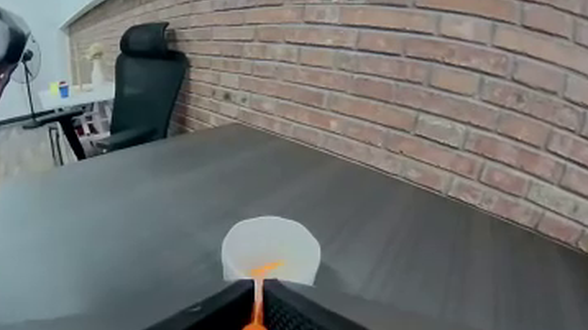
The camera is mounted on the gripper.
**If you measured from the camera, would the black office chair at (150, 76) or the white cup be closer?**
white cup

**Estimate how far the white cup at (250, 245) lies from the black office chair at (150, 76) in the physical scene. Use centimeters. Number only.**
114.5

